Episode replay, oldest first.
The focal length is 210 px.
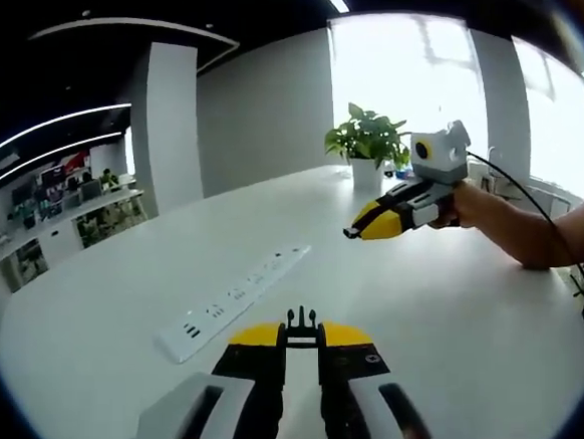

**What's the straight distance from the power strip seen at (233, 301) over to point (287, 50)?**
8.9 ft

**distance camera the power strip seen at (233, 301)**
0.9 ft

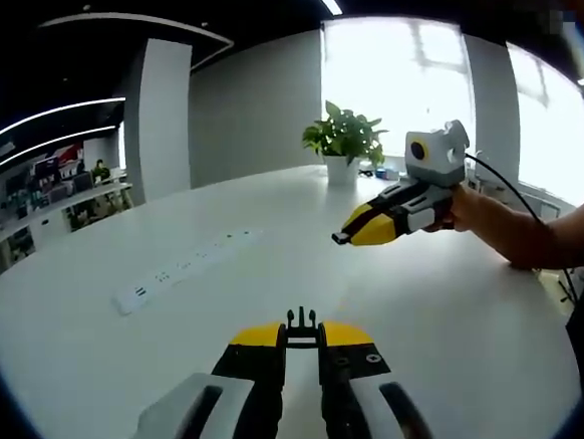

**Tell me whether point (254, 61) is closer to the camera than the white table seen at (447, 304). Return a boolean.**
false

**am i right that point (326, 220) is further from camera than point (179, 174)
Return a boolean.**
false

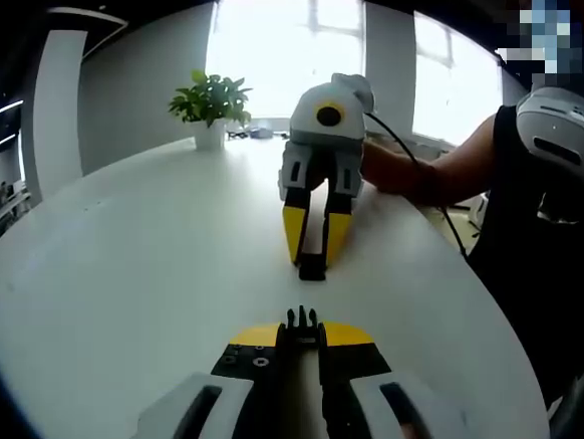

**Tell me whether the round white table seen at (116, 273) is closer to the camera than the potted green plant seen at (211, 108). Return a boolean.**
true

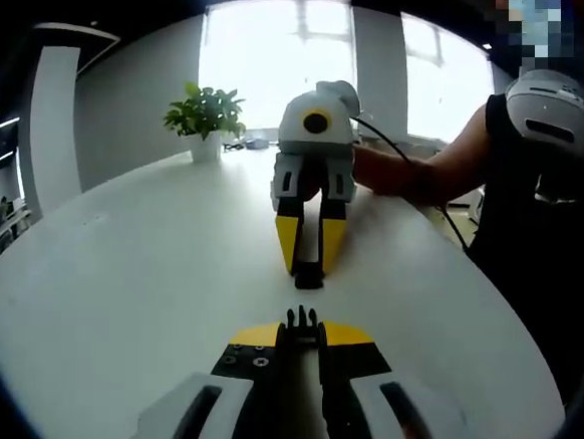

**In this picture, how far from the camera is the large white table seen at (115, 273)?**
0.5 ft

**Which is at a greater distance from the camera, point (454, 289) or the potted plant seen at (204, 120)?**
the potted plant seen at (204, 120)

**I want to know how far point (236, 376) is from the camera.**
0.2 ft

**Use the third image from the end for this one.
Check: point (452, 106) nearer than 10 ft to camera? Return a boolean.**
true

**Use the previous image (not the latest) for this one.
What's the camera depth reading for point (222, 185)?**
1.2 ft

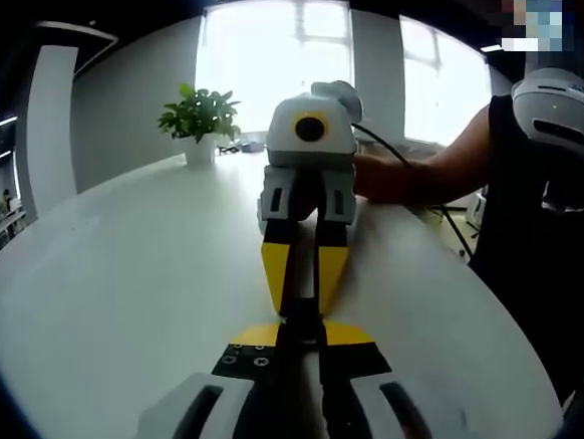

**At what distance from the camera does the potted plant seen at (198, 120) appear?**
2.3 ft

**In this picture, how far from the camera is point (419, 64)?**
5.3 ft

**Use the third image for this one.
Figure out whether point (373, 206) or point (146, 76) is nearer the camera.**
point (373, 206)

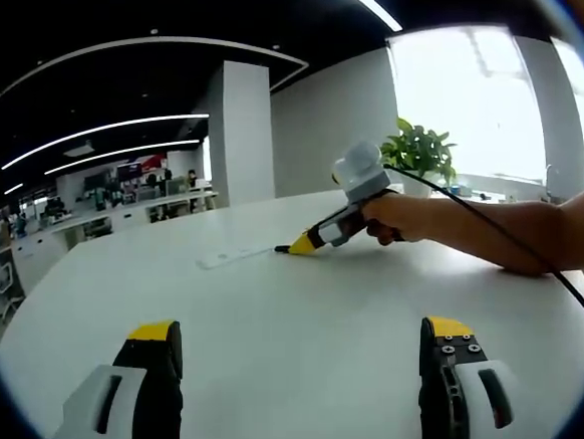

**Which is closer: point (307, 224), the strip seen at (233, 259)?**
the strip seen at (233, 259)

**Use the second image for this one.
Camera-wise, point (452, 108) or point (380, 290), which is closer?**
point (380, 290)

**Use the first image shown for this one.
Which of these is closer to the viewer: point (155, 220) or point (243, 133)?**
point (155, 220)

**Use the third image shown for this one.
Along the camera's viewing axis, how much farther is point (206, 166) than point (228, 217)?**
0.8 ft

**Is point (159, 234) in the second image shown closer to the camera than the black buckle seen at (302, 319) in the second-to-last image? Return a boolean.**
false

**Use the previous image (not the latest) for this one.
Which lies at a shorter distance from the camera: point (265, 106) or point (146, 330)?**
point (146, 330)

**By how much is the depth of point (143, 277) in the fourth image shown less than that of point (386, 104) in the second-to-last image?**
5.5 ft

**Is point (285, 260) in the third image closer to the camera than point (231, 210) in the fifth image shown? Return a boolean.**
true

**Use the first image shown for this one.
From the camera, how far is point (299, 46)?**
6.2 ft

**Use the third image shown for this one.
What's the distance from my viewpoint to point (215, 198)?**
1.0 ft

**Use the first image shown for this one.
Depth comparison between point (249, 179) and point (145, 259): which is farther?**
point (249, 179)

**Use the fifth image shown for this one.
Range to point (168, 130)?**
2.4 ft

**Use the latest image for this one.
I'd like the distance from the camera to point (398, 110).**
6.3 ft

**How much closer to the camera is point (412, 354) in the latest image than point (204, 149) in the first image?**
9.4 ft

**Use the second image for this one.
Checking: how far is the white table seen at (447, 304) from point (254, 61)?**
9.7 ft

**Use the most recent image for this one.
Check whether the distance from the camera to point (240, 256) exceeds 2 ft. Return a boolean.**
false

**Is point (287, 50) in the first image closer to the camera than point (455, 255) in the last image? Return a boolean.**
false

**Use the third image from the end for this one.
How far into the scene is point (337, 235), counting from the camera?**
0.6 ft

